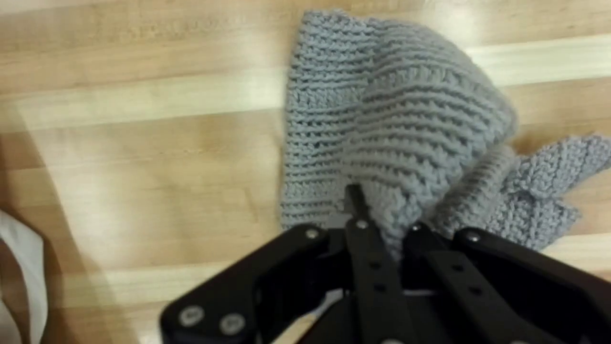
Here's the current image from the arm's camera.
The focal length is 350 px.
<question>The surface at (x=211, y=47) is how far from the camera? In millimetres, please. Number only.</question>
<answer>235</answer>
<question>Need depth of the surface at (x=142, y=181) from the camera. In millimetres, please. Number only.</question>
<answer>248</answer>
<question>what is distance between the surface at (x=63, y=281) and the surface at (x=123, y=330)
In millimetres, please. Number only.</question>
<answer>58</answer>
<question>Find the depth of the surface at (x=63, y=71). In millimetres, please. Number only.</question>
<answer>240</answer>
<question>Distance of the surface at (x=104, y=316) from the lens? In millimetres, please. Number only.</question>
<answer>262</answer>
